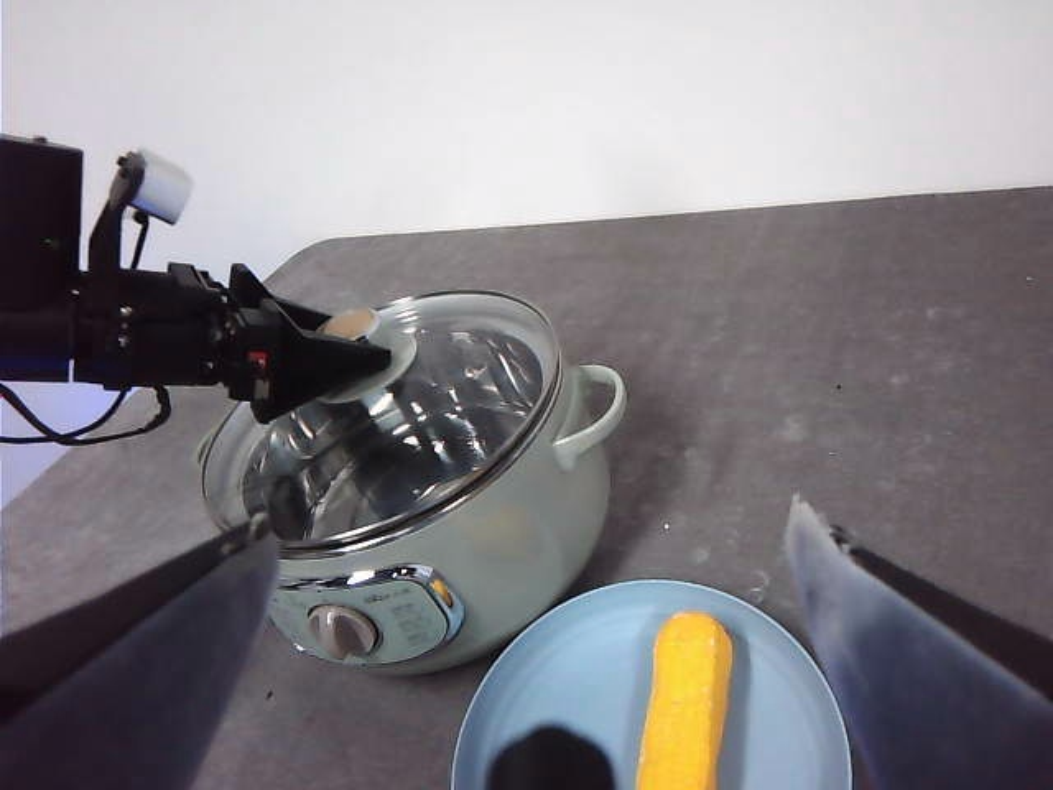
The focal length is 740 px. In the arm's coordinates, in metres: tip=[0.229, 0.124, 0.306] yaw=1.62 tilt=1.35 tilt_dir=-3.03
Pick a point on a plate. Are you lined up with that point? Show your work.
Plate: pixel (576, 670)
Where the gripper would land, going straight down: below the picture
Gap right in the picture ≈ -0.049 m
Gap up in the picture ≈ 0.171 m
Picture right, in the arm's axes = (cos(yaw), sin(yaw)) = (cos(1.62), sin(1.62)) = (-0.049, 0.999)
Picture up, in the arm's axes = (-sin(yaw), cos(yaw)) = (-0.999, -0.049)
Move = gap right × picture right + gap up × picture up = -0.049 × (-0.049, 0.999) + 0.171 × (-0.999, -0.049) = (-0.168, -0.057) m
Goal = tip + move = (0.229, 0.124) + (-0.168, -0.057) = (0.061, 0.067) m
Length of the move = √((-0.168)² + (-0.057)²) = 0.177 m
Lined up (within 0.02 m)? 0.177 ≥ 0.02, so no
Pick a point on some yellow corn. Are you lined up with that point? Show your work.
Yellow corn: pixel (693, 645)
Where the gripper would land, going straight down: below the picture
Gap right in the picture ≈ 0.020 m
Gap up in the picture ≈ 0.150 m
Picture right, in the arm's axes = (cos(yaw), sin(yaw)) = (cos(1.62), sin(1.62)) = (-0.049, 0.999)
Picture up, in the arm's axes = (-sin(yaw), cos(yaw)) = (-0.999, -0.049)
Move = gap right × picture right + gap up × picture up = 0.020 × (-0.049, 0.999) + 0.150 × (-0.999, -0.049) = (-0.151, 0.013) m
Goal = tip + move = (0.229, 0.124) + (-0.151, 0.013) = (0.078, 0.137) m
Length of the move = √((-0.151)² + 0.013²) = 0.152 m
Lined up (within 0.02 m)? 0.152 ≥ 0.02, so no
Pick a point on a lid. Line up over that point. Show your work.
Lid: pixel (356, 461)
Where the gripper would land, going straight down: below the picture
Gap right in the picture ≈ -0.190 m
Gap up in the picture ≈ 0.317 m
Picture right, in the arm's axes = (cos(yaw), sin(yaw)) = (cos(1.62), sin(1.62)) = (-0.049, 0.999)
Picture up, in the arm's axes = (-sin(yaw), cos(yaw)) = (-0.999, -0.049)
Move = gap right × picture right + gap up × picture up = -0.190 × (-0.049, 0.999) + 0.317 × (-0.999, -0.049) = (-0.307, -0.205) m
Goal = tip + move = (0.229, 0.124) + (-0.307, -0.205) = (-0.078, -0.081) m
Length of the move = √((-0.307)² + (-0.205)²) = 0.369 m
Lined up before moving (within 0.02 m)? 0.369 ≥ 0.02, so no
